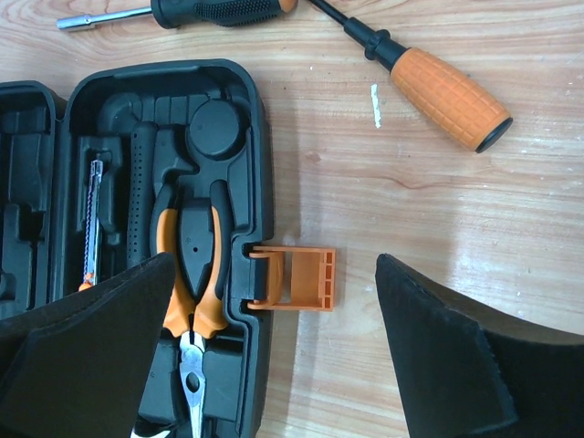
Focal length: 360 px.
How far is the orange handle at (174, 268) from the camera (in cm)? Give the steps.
Real span ≈ 7.6 cm
Opposite edges: (169, 209), (180, 334)
Span in pixels = √((180 - 169)² + (334 - 209)²) = 125 px
Distance = focal length · real span / span in pixels = 360 · 7.6 / 125 = 21.9 cm
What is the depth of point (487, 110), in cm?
16.5
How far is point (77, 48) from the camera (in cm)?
28.2
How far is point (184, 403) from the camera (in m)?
0.213
